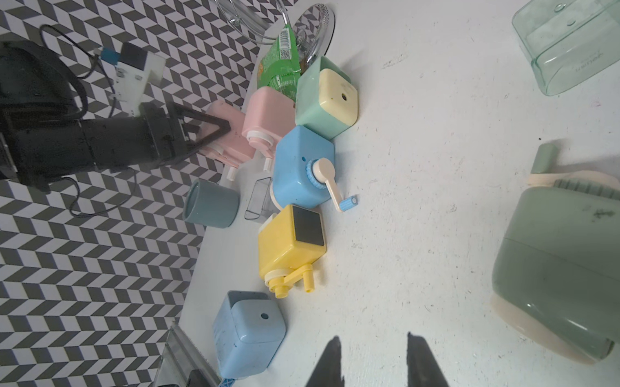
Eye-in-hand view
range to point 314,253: 29.3 centimeters
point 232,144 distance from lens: 46.2 centimeters
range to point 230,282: 46.4 centimeters
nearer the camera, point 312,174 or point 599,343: point 599,343
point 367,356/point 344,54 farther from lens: point 344,54
